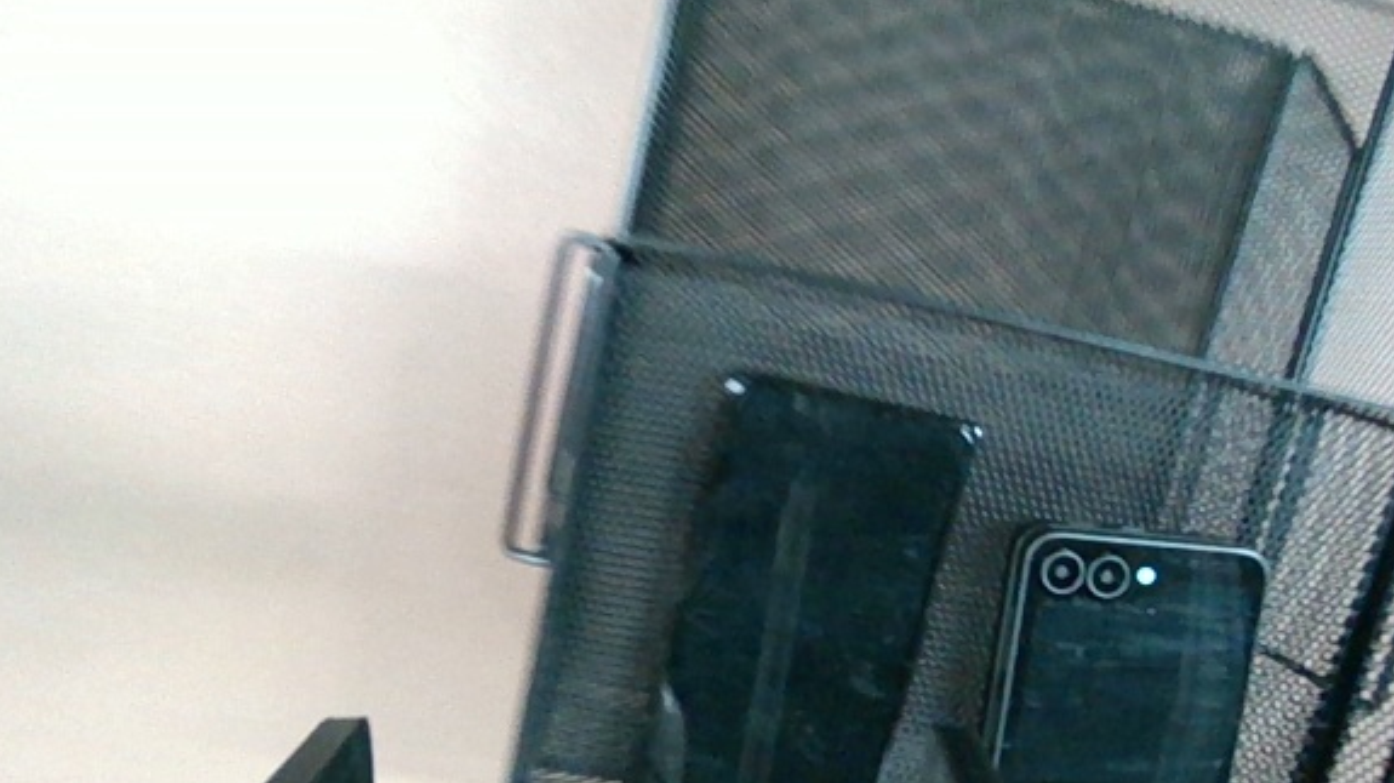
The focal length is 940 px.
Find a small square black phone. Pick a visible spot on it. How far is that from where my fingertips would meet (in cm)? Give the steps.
Where the fingertips would meet: pixel (657, 747), depth ≈ 16.4 cm
Small square black phone: pixel (1128, 670), depth ≈ 25.7 cm
Forward = object depth − fingertip depth = 25.7 − 16.4 = 9.3 cm
Right of the fingertips ≈ 12.4 cm
Down from the fingertips ≈ 1.3 cm
Straight-line distance = √(forward² + right² + down²) = √(9.3² + 12.4² + 1.3²) = 15.6 cm
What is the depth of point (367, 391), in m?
0.379
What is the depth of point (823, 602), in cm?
25.8
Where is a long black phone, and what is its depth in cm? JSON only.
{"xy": [793, 641], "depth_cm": 25.9}
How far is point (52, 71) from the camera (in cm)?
35.3
